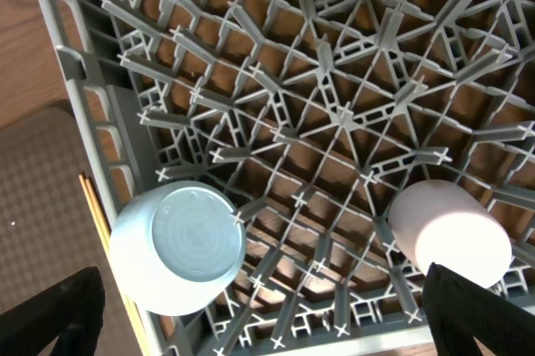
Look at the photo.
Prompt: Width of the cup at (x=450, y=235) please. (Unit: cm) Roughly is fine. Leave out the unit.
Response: 6

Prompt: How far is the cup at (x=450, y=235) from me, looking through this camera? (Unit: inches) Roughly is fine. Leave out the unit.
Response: 8

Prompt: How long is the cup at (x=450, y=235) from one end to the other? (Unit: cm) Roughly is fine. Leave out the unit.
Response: 10

